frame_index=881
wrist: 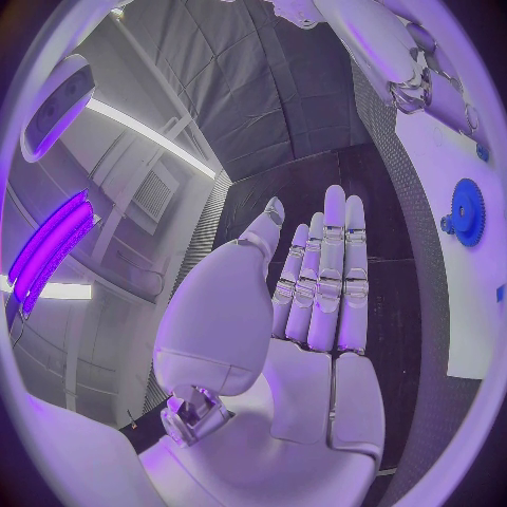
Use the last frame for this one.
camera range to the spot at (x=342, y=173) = 0.87 meters
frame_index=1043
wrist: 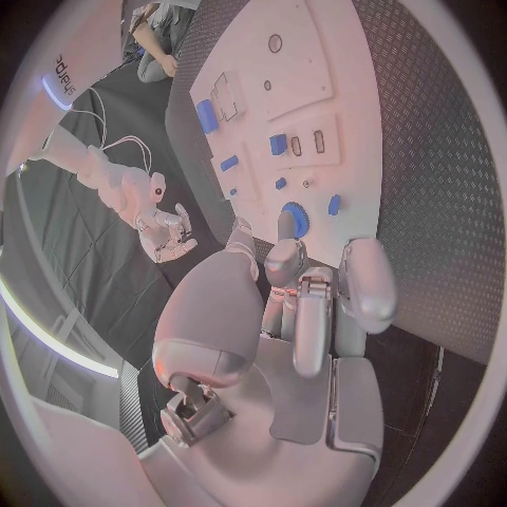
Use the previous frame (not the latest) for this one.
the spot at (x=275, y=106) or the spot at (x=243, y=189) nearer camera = the spot at (x=275, y=106)
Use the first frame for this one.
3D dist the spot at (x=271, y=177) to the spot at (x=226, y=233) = 0.58 meters
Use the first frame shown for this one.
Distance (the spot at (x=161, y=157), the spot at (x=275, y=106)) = 1.80 meters
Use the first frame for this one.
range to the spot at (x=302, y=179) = 1.03 meters
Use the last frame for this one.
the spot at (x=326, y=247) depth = 0.25 meters
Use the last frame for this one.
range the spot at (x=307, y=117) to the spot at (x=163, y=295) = 1.33 meters
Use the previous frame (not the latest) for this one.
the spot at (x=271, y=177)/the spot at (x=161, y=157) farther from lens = the spot at (x=161, y=157)
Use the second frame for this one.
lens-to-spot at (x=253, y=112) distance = 0.20 meters
